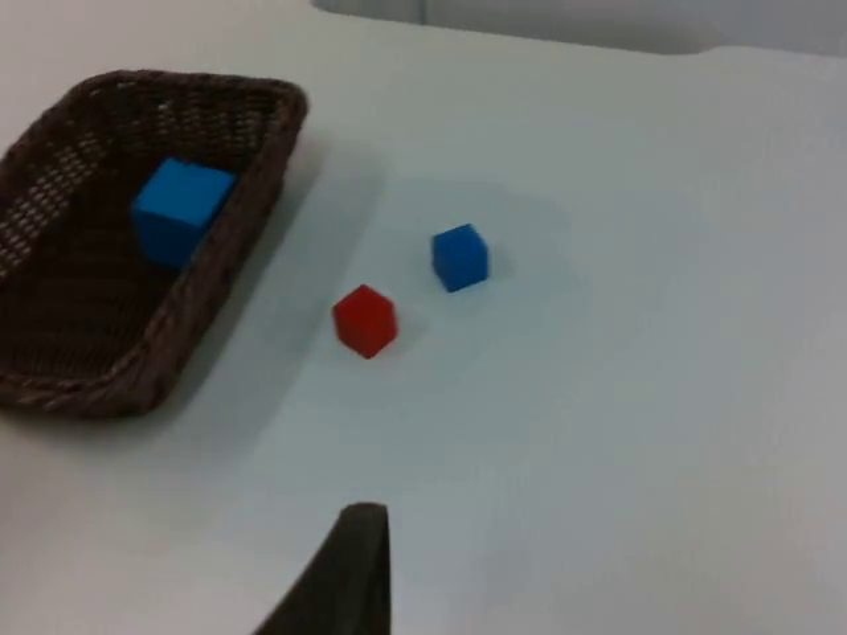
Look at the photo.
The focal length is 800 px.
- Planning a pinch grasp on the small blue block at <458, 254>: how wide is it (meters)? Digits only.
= 0.04
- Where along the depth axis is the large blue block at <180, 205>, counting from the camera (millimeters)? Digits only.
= 513
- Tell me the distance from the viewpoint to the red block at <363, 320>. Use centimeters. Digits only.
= 49
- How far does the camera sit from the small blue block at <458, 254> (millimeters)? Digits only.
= 519
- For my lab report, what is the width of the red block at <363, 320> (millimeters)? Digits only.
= 39
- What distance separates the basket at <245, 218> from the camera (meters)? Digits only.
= 0.52
